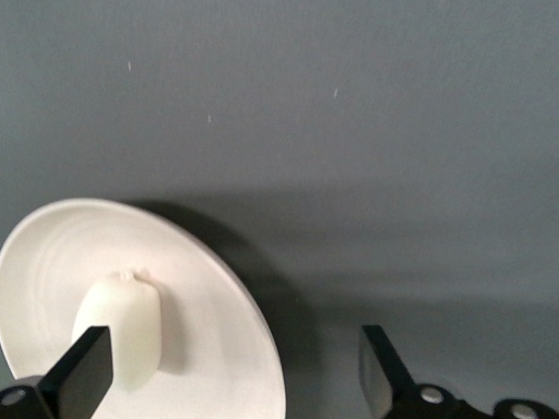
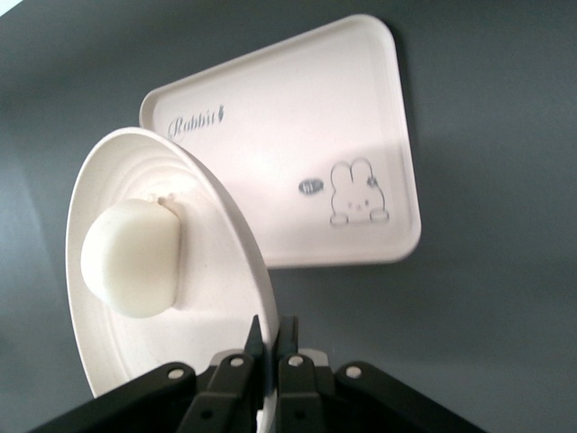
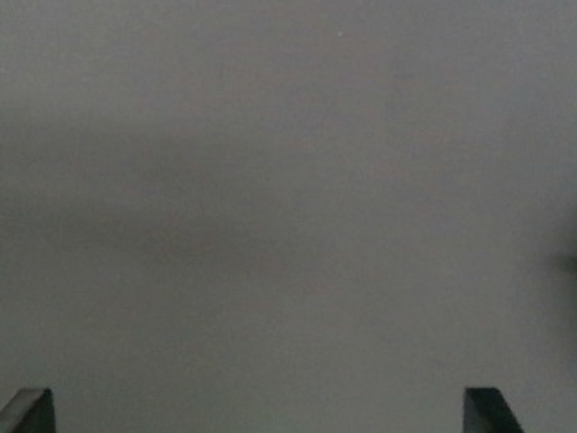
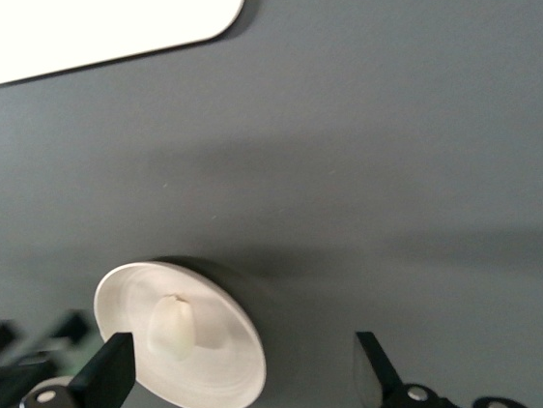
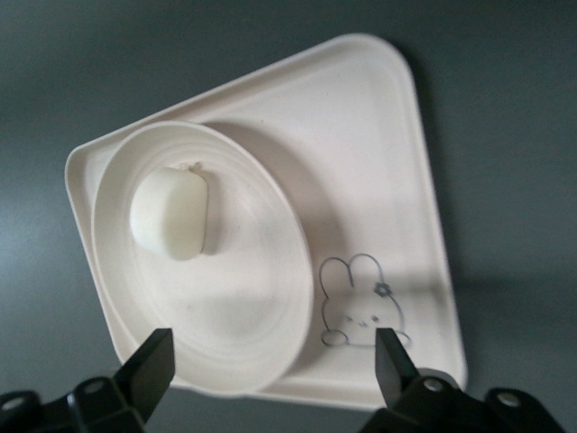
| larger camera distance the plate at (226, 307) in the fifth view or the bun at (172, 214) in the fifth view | the plate |
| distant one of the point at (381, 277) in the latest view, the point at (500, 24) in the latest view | the point at (381, 277) in the latest view |
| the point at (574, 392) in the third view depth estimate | 63.3 centimeters |
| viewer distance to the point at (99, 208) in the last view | 30.4 centimeters |
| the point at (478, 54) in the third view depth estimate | 53.9 centimeters |
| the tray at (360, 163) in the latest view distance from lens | 20.7 centimeters |
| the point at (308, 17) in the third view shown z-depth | 54.7 centimeters |
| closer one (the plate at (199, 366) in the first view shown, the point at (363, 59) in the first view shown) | the point at (363, 59) in the first view shown |
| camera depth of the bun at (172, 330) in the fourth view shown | 40.3 centimeters |
